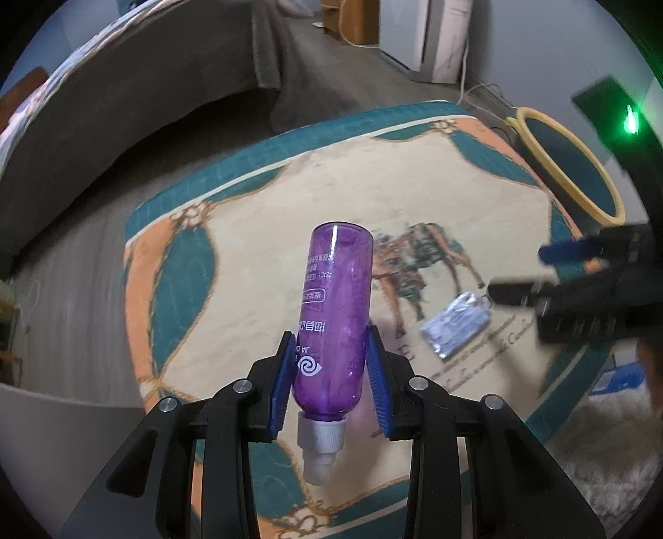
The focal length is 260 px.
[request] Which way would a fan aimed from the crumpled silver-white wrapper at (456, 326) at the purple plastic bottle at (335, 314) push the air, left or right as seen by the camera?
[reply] left
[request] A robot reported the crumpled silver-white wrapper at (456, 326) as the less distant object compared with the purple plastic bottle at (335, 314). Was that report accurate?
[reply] no
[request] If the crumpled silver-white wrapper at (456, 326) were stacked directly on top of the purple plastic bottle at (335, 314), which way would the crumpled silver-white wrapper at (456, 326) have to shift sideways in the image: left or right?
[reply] left
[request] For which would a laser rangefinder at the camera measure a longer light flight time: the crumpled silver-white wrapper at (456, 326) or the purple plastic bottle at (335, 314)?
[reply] the crumpled silver-white wrapper
